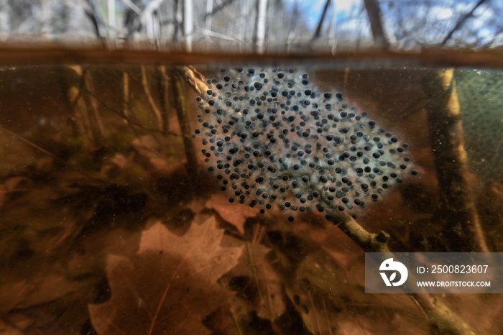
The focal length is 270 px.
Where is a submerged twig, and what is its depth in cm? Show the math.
Position in the image: (451, 164)
Endpoints: (435, 72), (467, 250)
Apparent size = √((467 - 435)² + (250 - 72)²) = 181 px
Actual size ≈ 13.0 cm
Depth = focal length · actual size / apparent size = 270 · 13.0 / 181 = 19.4 cm
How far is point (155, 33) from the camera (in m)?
0.185
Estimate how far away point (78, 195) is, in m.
0.215
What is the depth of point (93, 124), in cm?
21.7
